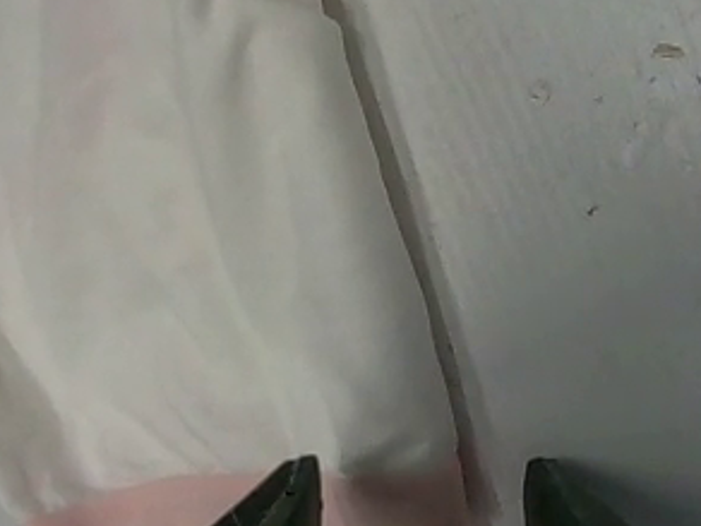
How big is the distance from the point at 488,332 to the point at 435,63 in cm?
4.2

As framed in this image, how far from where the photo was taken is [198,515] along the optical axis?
208 mm

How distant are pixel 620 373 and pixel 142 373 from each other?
110 millimetres

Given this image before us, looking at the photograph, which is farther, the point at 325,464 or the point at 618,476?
the point at 325,464

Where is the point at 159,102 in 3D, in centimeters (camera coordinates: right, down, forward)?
(-3.4, -2.8, 17.2)

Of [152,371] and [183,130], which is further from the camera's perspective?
[152,371]

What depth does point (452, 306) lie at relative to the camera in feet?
0.49

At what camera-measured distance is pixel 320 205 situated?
0.15 metres

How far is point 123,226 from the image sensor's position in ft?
0.62

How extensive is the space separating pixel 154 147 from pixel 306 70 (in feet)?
0.14

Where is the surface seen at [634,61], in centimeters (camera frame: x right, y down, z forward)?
(3.6, -2.5, 11.7)

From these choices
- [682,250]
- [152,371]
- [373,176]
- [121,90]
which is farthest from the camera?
[152,371]

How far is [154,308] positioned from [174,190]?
0.03 m

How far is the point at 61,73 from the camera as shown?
189 millimetres

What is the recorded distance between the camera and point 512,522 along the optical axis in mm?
155

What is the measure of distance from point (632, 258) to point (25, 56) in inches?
5.20

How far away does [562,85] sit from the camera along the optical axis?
0.12 m

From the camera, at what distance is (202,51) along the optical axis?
151 mm

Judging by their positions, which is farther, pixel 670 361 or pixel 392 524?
pixel 392 524

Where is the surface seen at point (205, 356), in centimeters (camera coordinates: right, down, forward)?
(-2.8, 1.9, 18.9)

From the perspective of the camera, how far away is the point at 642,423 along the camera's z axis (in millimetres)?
133

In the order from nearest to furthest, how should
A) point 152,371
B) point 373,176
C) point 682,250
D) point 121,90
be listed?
1. point 682,250
2. point 373,176
3. point 121,90
4. point 152,371

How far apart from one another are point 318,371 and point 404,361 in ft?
0.06
